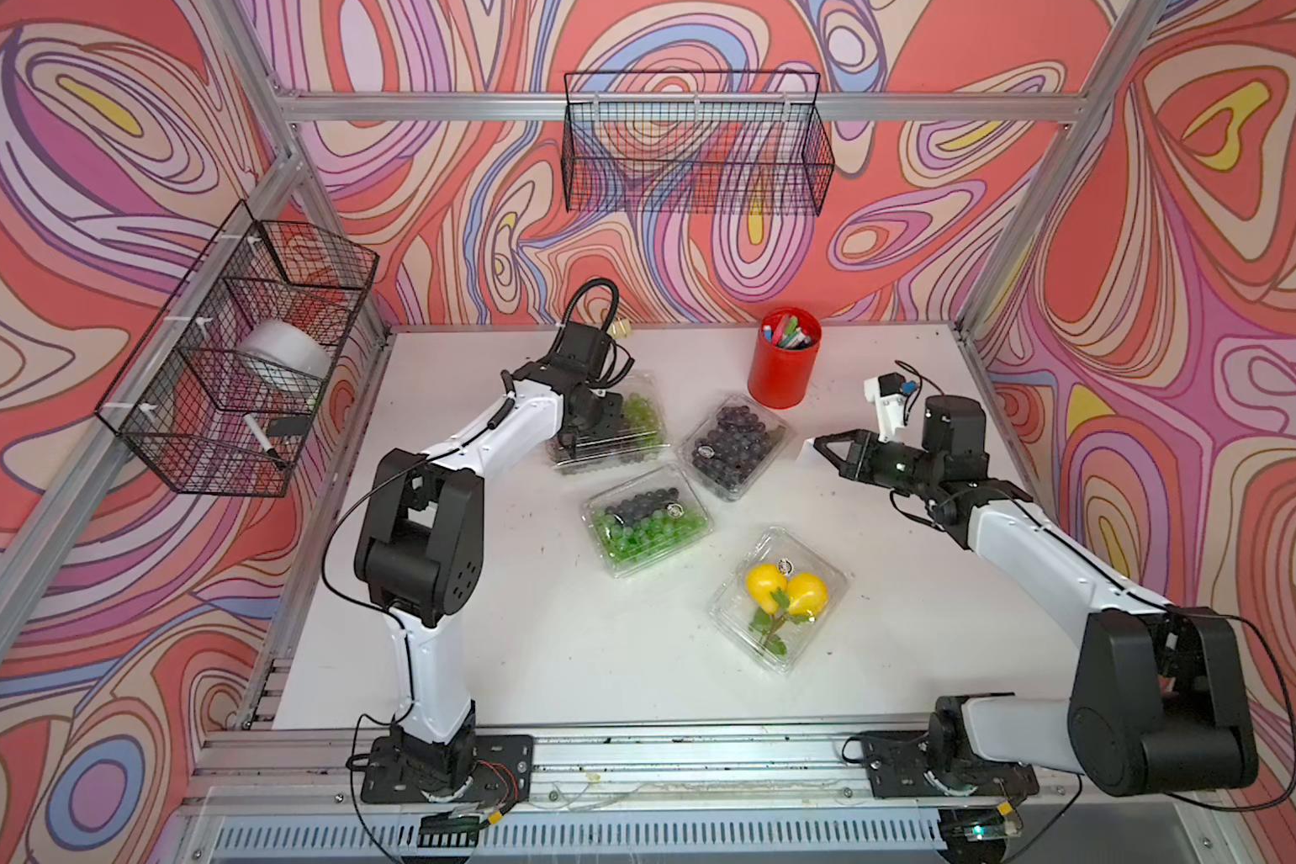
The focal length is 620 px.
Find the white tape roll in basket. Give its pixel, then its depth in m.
(288, 346), 0.754 m
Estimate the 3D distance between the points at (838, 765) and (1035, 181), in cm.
93.6
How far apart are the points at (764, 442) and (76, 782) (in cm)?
89.1
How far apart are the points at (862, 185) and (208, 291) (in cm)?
95.4
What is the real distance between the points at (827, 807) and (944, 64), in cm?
100.2
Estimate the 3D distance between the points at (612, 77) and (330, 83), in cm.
41.0
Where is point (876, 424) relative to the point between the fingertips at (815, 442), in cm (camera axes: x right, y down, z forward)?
5.6, -3.0, -8.2
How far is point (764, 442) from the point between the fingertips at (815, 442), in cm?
13.4
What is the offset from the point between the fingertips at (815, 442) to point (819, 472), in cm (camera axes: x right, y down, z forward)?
4.9, 6.4, 15.5
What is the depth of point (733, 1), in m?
0.84
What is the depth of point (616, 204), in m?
1.07
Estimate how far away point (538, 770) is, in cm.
76.5
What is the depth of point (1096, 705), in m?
0.45
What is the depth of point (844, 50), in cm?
88.3
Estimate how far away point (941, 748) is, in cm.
67.3
